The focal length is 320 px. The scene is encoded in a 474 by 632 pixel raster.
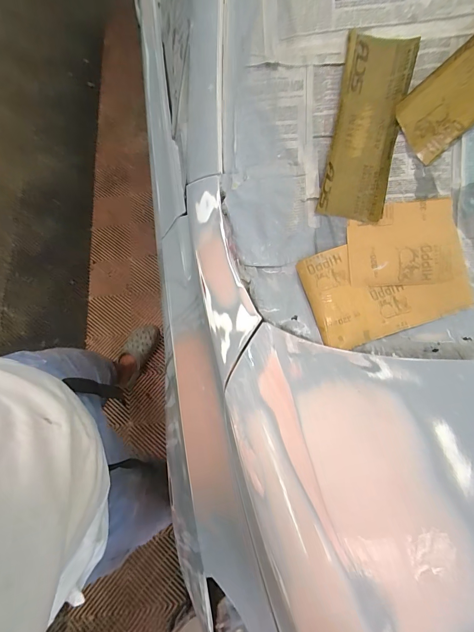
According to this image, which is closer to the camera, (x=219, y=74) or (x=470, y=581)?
(x=470, y=581)

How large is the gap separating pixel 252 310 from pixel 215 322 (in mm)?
57

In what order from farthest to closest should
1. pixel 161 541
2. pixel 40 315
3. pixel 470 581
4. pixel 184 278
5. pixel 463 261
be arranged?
pixel 40 315 → pixel 161 541 → pixel 184 278 → pixel 463 261 → pixel 470 581

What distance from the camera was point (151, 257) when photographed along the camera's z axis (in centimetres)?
164.7

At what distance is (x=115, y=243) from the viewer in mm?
1672

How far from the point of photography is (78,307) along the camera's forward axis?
156.2 centimetres

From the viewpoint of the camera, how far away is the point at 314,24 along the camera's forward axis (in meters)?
0.424

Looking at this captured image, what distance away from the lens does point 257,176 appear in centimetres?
47.1

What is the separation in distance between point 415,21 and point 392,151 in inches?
6.19

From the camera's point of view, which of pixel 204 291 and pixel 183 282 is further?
pixel 183 282

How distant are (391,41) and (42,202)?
1901 mm

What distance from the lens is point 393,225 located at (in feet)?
1.474

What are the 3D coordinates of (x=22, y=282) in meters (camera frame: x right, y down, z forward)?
(-1.061, -0.165, 1.607)

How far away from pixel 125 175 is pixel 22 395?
1.835 m

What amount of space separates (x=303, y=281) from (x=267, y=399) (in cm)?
17.4

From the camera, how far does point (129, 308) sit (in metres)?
1.565

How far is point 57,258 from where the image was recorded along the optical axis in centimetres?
167.7

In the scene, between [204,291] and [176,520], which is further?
[176,520]

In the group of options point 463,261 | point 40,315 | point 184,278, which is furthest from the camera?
point 40,315

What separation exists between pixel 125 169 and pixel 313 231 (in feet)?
5.741

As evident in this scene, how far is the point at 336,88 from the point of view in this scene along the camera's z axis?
1.429 feet

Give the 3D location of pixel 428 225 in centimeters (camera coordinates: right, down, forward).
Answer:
(26.3, -12.4, 44.6)

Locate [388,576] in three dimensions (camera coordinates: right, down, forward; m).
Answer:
(0.179, 0.308, 0.383)
